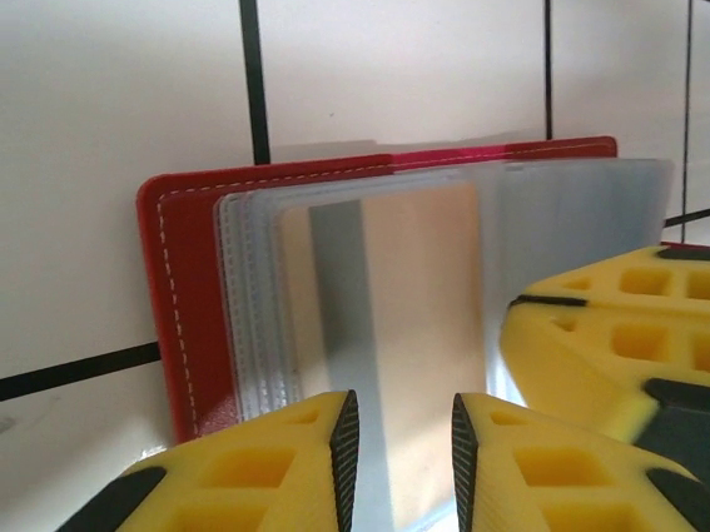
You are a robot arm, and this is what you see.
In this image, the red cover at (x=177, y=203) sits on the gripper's left.
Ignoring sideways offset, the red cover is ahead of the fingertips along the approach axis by 0.7 inches.
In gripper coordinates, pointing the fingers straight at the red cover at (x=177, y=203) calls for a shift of 1.7 inches to the left and 1.4 inches up.
